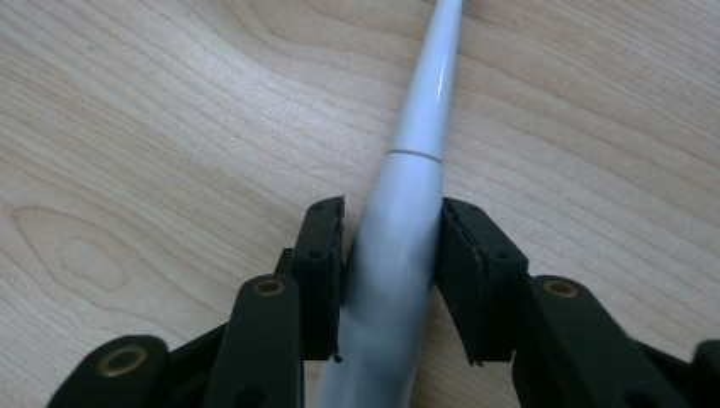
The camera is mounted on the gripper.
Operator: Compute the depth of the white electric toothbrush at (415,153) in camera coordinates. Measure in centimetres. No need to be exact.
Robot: 9 cm
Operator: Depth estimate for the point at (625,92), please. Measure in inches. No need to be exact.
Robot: 5 in
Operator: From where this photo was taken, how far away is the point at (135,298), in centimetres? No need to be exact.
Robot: 12 cm
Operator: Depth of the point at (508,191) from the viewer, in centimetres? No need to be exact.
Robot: 11 cm
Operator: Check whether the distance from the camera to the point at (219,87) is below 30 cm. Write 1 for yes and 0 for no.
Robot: 1
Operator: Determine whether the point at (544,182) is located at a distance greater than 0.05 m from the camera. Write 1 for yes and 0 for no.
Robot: 1
